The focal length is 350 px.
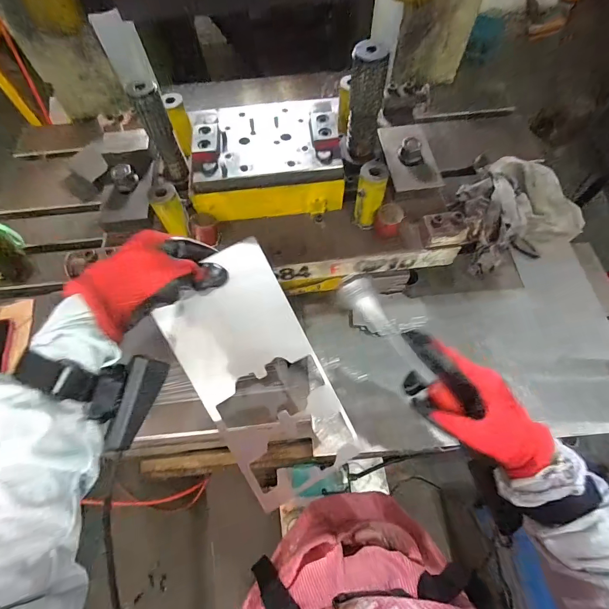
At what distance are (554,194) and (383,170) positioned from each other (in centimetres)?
45.2

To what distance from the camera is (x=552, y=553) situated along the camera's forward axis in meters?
0.30

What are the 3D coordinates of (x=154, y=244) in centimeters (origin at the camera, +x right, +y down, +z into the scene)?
(-12.8, -5.2, 29.6)

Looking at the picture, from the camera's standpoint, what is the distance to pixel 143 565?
4.288ft

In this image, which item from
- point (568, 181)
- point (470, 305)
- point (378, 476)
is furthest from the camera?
point (568, 181)

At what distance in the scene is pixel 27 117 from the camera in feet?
3.31

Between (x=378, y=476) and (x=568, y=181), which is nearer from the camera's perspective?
(x=378, y=476)

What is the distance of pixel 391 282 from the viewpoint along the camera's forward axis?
599mm

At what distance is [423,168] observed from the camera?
0.58m

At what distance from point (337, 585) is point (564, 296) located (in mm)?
614

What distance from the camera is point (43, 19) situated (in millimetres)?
280

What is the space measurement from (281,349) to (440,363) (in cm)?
15.4

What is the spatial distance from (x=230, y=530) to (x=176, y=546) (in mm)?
225

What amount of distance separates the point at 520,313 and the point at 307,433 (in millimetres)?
511

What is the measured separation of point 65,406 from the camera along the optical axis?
0.24 meters

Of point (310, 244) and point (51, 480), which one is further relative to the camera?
point (310, 244)

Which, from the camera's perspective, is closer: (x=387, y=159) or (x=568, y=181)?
(x=387, y=159)

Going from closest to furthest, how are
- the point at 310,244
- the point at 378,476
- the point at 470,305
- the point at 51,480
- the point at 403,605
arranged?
1. the point at 51,480
2. the point at 403,605
3. the point at 310,244
4. the point at 470,305
5. the point at 378,476

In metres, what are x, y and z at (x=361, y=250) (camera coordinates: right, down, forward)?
(0.089, -0.085, 0.544)

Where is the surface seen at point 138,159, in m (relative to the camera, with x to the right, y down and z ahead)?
(-0.289, -0.252, 0.601)

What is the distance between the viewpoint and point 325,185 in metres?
0.53

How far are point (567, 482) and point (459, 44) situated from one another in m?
0.96

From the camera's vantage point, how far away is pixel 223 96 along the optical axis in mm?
1310
